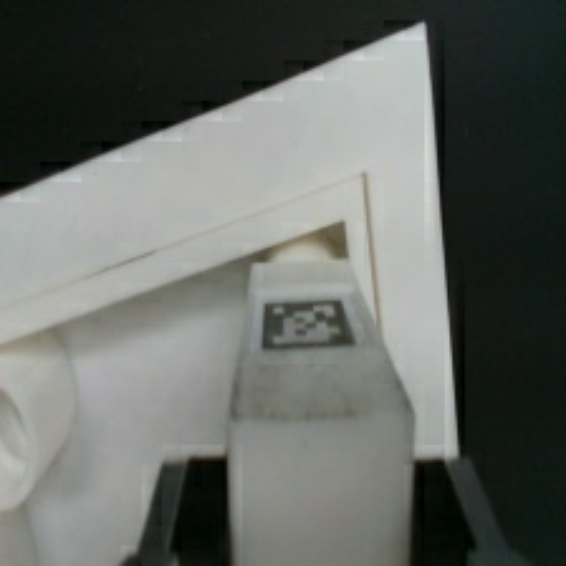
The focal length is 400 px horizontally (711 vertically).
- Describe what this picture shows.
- A pale gripper finger reaches over the corner of a flat white piece with a raised inner rim, which lies on a dark surface, with a rounded white part with a hole at the left edge.
- How much more remote from the camera is the spot at 36,410 than point 347,94? Report lengths in millimeters. Format: JSON
- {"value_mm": 29}
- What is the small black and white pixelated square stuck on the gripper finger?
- A fiducial marker tag
- Along the viewing direction, how far away is point 314,135? Report lengths in millimeters. Format: JSON
- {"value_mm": 120}
- Tell me how far into the scene point 367,461 sits, measured from the camera. Report lengths in millimeters. Format: JSON
- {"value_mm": 64}
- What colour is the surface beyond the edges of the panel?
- Black
